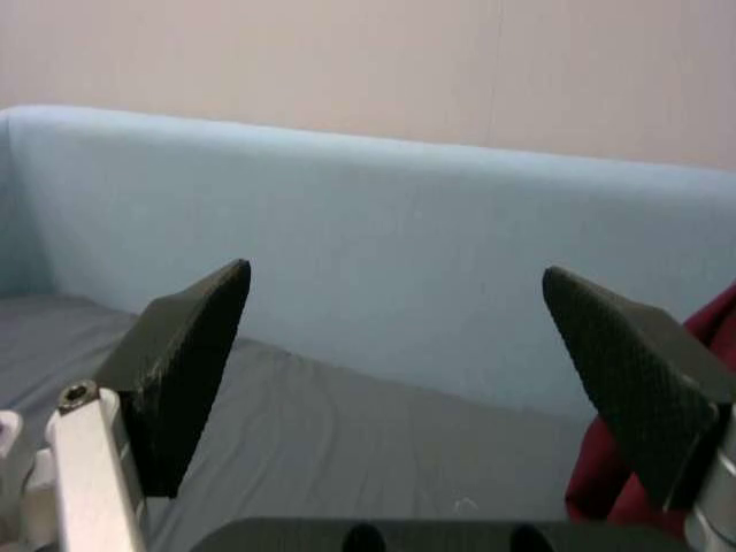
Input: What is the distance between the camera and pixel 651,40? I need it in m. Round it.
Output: The camera is 0.69 m from pixel 651,40.
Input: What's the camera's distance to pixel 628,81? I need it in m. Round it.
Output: It's about 0.71 m away.
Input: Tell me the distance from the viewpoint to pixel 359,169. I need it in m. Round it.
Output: 0.69 m, roughly.
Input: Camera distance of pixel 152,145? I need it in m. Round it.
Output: Close to 0.79 m.
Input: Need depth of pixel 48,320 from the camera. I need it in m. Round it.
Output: It's 0.74 m away.
